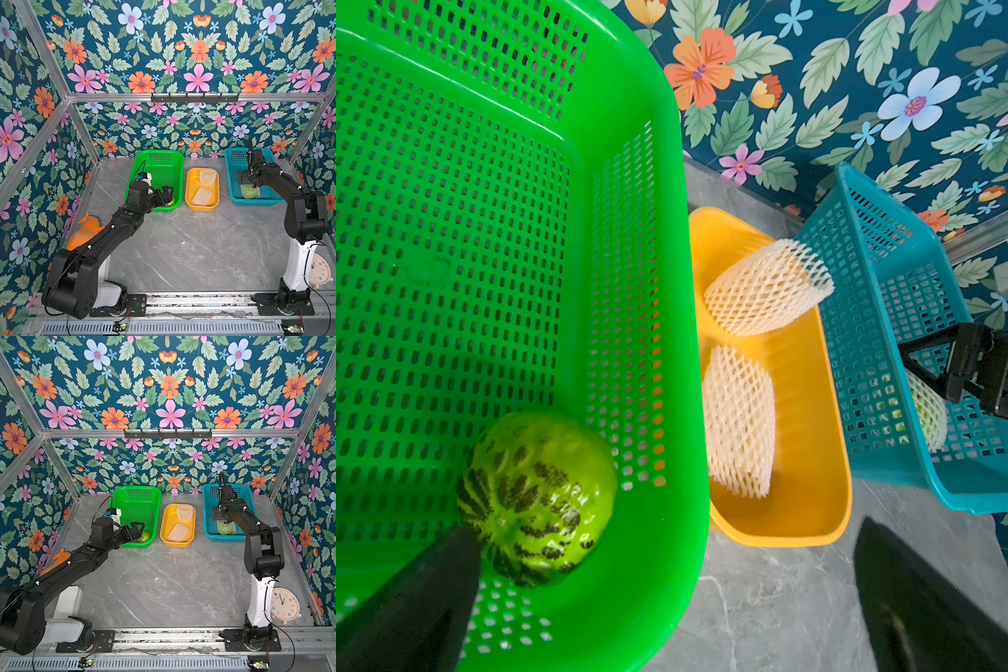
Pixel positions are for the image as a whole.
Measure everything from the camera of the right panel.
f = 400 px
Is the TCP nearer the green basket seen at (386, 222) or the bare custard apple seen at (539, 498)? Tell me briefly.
The nearer one: the bare custard apple.
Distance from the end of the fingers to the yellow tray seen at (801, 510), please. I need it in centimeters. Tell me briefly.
My estimate: 25.8 cm.
